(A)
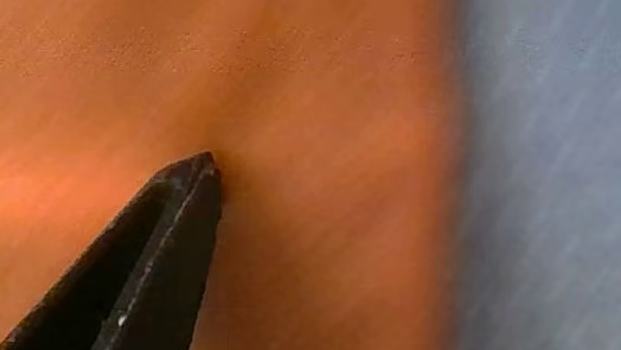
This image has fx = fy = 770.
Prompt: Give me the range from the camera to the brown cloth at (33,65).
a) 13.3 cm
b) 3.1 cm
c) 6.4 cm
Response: a

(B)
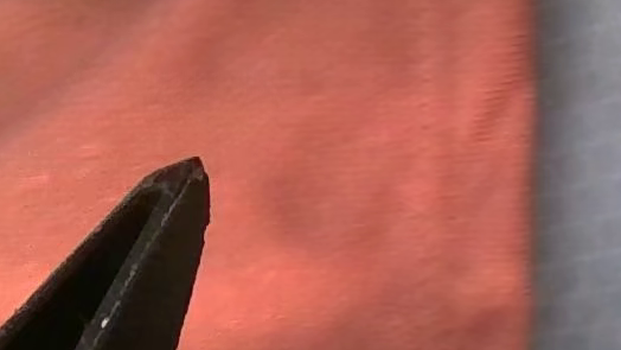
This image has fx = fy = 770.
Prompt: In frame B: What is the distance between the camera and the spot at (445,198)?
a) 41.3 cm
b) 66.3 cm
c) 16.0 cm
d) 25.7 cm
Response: c

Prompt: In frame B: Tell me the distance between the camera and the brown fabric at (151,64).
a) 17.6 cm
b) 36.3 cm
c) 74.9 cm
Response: a

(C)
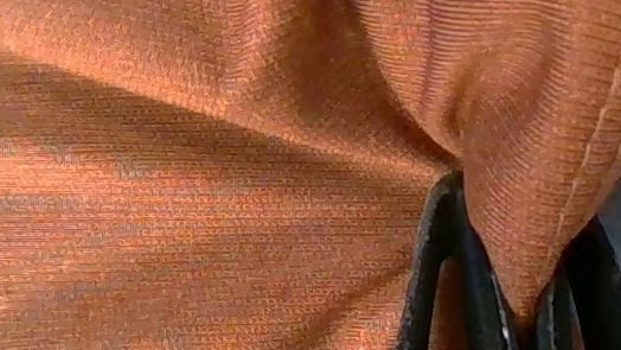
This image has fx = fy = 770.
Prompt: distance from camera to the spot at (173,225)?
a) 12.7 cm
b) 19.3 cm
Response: a

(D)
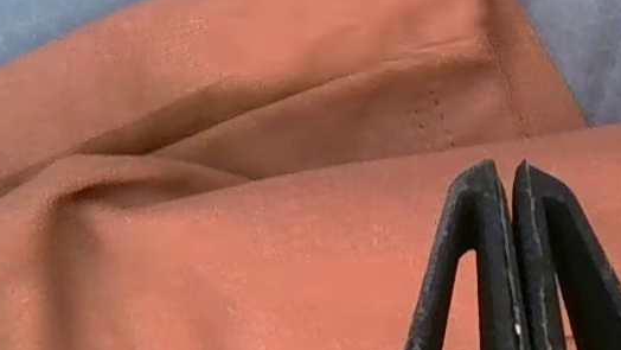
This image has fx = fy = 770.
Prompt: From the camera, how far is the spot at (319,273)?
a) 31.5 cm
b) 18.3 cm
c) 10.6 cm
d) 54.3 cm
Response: b

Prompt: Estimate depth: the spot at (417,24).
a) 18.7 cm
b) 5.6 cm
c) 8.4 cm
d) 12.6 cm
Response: a

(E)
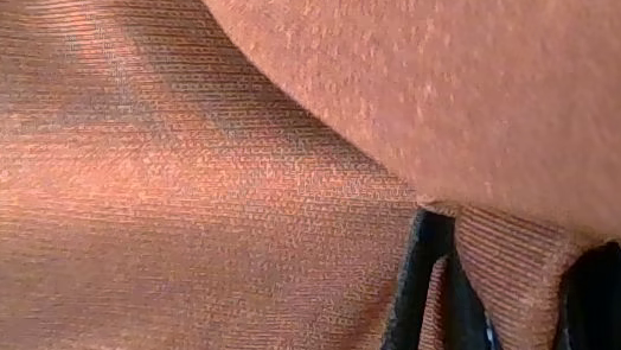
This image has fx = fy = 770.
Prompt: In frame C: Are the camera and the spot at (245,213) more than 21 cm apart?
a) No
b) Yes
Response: a

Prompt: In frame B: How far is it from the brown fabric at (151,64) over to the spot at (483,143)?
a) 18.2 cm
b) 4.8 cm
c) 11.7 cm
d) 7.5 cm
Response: d

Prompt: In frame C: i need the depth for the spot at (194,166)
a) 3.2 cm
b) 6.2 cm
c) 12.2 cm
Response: c

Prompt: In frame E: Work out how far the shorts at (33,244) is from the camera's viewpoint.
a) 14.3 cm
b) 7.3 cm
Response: a

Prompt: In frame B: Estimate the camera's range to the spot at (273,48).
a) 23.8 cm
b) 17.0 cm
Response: b

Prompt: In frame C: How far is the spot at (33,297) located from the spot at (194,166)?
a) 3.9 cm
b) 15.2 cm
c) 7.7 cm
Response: a

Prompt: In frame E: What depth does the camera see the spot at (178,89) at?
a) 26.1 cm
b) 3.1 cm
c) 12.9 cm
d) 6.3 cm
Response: c

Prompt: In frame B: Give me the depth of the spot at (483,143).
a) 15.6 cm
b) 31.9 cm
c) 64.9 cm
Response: a

